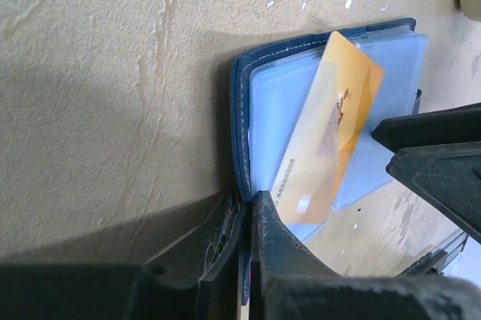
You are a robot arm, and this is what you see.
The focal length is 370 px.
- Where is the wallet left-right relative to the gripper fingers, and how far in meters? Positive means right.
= 0.010
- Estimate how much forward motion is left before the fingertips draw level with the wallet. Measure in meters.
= 0.025
